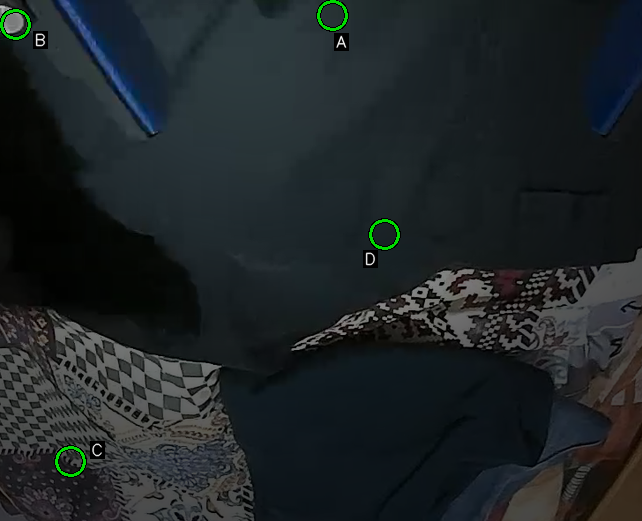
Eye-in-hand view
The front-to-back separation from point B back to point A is 4.2 inches.
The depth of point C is 24.8 inches.
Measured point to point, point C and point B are 27.4 inches apart.
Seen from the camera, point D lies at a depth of 10.1 inches.
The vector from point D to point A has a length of 4.4 inches.
